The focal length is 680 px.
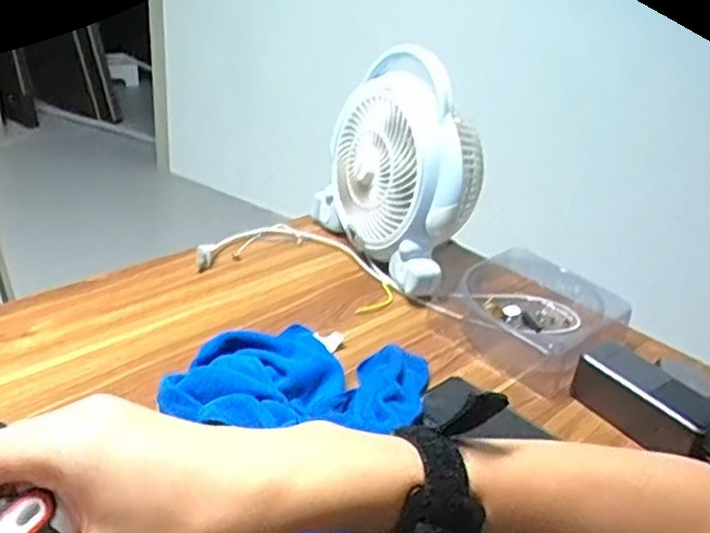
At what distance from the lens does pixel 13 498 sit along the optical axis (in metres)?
0.258

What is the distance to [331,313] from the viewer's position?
2.580 ft

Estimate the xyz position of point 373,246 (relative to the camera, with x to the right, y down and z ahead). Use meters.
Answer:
(0.024, -0.026, 0.873)

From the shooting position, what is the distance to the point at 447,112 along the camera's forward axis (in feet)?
2.563

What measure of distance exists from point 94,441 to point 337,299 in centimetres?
56.2

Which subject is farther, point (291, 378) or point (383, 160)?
point (383, 160)

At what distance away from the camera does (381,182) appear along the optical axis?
2.766 ft

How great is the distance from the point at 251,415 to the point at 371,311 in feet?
0.924

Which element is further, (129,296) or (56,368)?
(129,296)

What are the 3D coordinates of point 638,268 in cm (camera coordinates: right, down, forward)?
(29.5, 0.2, 70.6)

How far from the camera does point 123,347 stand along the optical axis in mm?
681

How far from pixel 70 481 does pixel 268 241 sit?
68.6 centimetres

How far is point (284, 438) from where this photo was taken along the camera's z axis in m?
0.294

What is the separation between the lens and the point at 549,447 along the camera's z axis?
0.315 metres

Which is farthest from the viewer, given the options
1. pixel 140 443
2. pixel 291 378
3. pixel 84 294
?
pixel 84 294

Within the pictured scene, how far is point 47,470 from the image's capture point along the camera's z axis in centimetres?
24.9

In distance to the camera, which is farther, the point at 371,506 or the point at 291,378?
the point at 291,378

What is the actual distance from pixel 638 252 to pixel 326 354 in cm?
33.3

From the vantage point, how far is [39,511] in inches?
9.97

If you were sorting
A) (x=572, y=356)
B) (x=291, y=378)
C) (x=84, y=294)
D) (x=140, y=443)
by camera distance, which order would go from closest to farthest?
(x=140, y=443) < (x=291, y=378) < (x=572, y=356) < (x=84, y=294)

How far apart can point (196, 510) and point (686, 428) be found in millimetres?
484

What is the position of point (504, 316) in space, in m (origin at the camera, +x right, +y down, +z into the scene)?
(0.177, 0.059, 0.800)

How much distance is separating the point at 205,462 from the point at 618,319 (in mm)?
656
